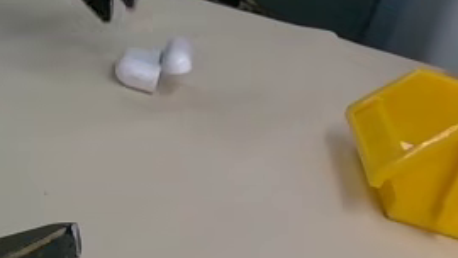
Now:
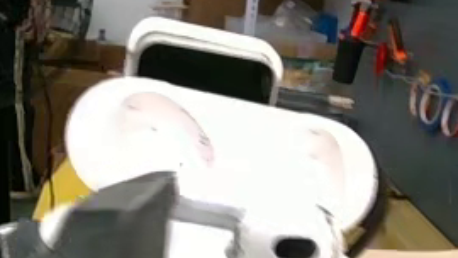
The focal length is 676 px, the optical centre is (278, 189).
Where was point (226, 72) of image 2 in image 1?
out of view
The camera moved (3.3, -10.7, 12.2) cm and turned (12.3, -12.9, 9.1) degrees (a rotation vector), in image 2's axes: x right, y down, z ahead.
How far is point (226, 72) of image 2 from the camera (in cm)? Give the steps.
Same point in image 1: out of view, so can't triangulate
Depth by eye ≈ 18.6 cm
